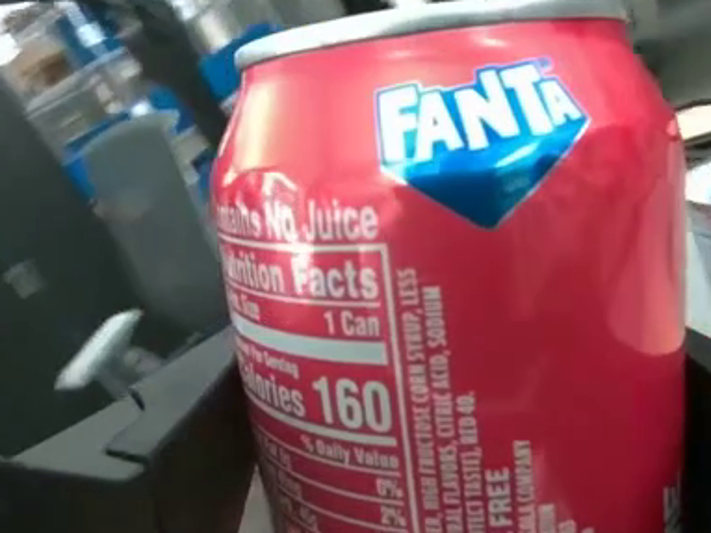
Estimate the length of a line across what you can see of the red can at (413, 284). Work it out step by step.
Real span ≈ 5.6 cm
Opposite edges: (227, 284), (682, 284)
Span in pixels = 682 - 227 = 455 px
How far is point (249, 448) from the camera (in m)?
0.095
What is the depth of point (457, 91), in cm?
6.2
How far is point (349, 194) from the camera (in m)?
0.062
